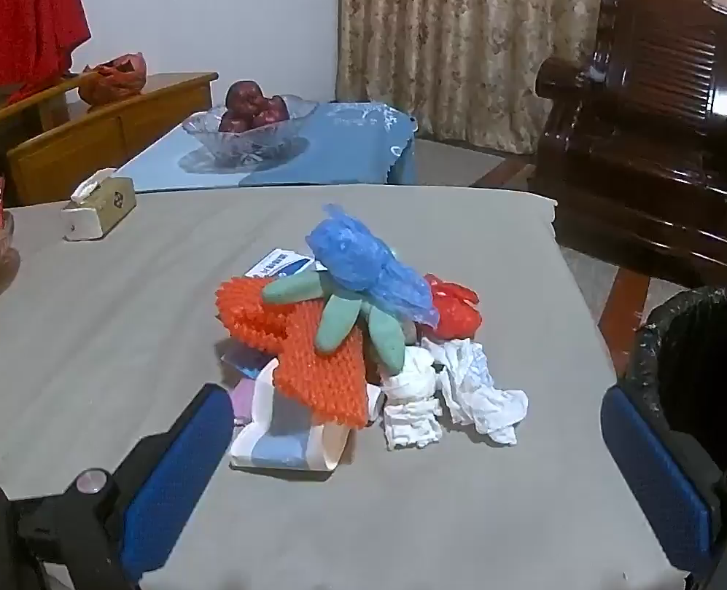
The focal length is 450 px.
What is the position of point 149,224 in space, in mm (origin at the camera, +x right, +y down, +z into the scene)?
(-334, -103, 636)

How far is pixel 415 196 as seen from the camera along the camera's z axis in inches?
25.89

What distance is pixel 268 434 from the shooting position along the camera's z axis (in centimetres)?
30.8

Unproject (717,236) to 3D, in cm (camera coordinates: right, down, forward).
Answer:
(107.3, -16.6, 105.3)

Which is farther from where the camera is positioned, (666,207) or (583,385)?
(666,207)

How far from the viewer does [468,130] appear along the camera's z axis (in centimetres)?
229.8

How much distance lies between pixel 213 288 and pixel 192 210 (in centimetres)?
23.2

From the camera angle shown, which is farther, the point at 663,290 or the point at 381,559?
the point at 663,290

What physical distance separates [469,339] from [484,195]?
12.65 inches

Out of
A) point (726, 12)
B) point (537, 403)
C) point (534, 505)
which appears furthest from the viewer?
point (726, 12)

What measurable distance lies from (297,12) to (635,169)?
1933mm

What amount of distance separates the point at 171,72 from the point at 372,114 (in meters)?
1.185

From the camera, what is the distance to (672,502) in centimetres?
6.4

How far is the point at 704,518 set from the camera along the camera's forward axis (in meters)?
0.053

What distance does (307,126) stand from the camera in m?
0.987

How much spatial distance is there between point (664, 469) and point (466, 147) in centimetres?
242.6

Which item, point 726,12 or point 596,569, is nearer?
point 596,569

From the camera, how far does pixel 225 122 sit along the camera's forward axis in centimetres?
78.3

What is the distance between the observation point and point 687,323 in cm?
37.1

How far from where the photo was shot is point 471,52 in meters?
2.049

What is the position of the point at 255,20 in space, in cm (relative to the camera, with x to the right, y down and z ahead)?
(-58.3, -135.2, 190.6)

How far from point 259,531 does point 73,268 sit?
48.4 centimetres

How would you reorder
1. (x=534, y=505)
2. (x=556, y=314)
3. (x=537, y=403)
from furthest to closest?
(x=556, y=314), (x=537, y=403), (x=534, y=505)
